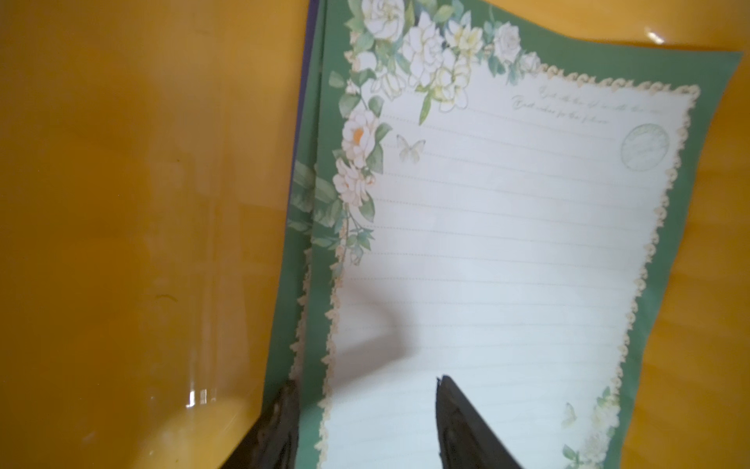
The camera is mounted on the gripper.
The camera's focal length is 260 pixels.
how much do we shift the wrist sideways to center the fingers on the green-bordered stationery paper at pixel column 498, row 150
5.0 cm to the right.
From the camera, how far is the green-bordered stationery paper?
10.1 cm.
